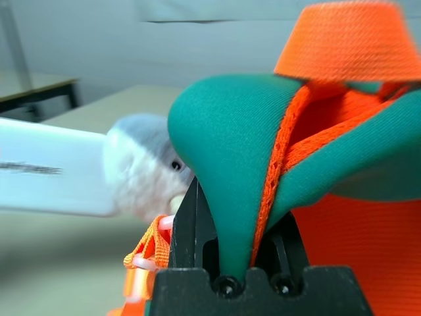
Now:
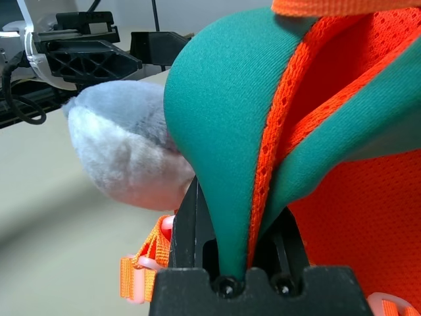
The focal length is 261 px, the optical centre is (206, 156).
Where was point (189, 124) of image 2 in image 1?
moved
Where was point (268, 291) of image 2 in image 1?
on the gripper
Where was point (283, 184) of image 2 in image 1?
moved
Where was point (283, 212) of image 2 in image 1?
on the gripper
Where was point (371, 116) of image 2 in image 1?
moved
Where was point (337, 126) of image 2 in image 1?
moved
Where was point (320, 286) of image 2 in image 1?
on the gripper
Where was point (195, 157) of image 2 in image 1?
moved
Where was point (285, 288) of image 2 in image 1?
on the gripper
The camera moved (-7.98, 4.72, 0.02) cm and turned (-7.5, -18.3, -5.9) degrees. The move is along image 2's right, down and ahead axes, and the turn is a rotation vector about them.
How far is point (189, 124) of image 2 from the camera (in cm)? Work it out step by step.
Same point in image 1: it moved, so can't triangulate
Depth ≈ 7.6 cm
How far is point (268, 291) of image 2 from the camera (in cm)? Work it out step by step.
Same point in image 1: it moves with the camera, so can't triangulate
Depth ≈ 6.0 cm
